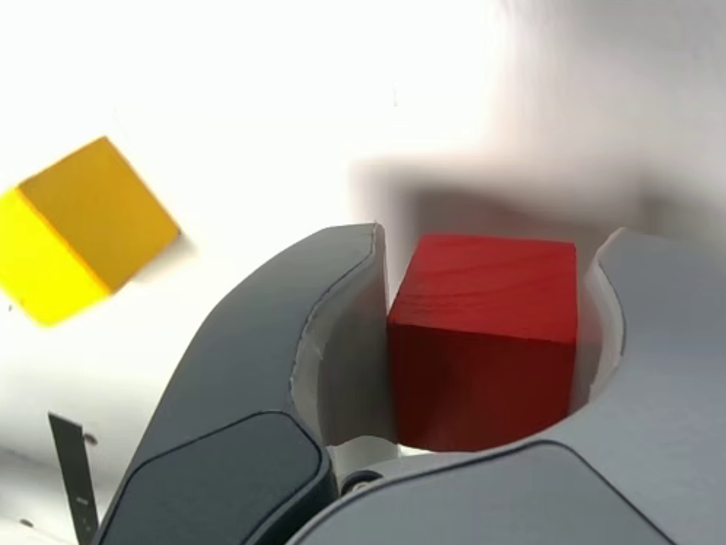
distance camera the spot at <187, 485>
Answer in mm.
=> 68
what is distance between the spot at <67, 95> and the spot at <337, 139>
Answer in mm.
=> 92
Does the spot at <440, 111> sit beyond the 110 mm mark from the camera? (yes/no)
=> yes
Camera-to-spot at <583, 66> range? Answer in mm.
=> 137
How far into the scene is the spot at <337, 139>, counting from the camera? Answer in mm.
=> 167
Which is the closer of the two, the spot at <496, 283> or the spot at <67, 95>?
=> spot at <496, 283>
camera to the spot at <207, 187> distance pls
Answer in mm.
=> 190
